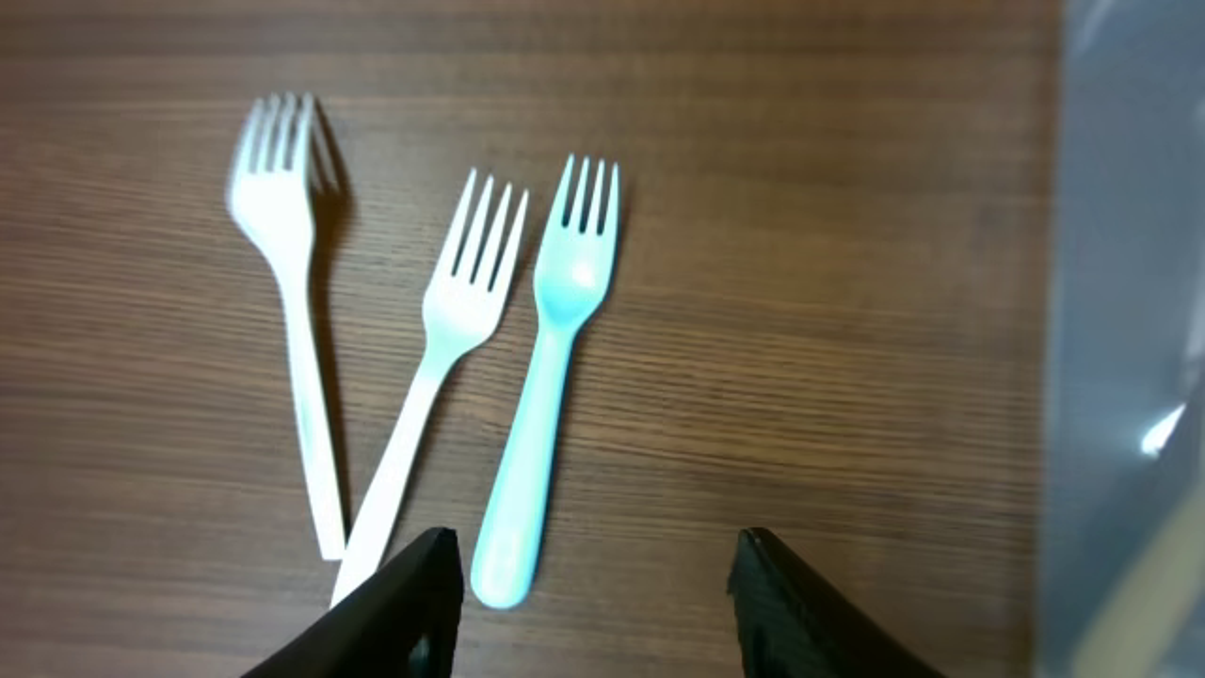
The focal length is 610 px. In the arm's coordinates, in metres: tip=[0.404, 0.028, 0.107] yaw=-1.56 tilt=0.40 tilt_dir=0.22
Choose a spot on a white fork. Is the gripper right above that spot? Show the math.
White fork: at (465, 290)
Spot straight below the gripper: (629, 416)
Offset right in the image ≈ -0.057 m
Offset up in the image ≈ 0.043 m
Image right, in the arm's axes = (cos(yaw), sin(yaw)) = (cos(-1.56), sin(-1.56)) = (0.011, -1.000)
Image up, in the arm's axes = (-sin(yaw), cos(yaw)) = (1.000, 0.011)
Move = offset right · image right + offset up · image up = -0.057 · (0.011, -1.000) + 0.043 · (1.000, 0.011) = (0.042, 0.057) m
Goal = tip + move = (0.404, 0.028) + (0.042, 0.057) = (0.446, 0.085) m
Distance to move = √(0.042² + 0.057²) = 0.071 m
Lined up (within 0.02 m)? 0.071 ≥ 0.02, so no
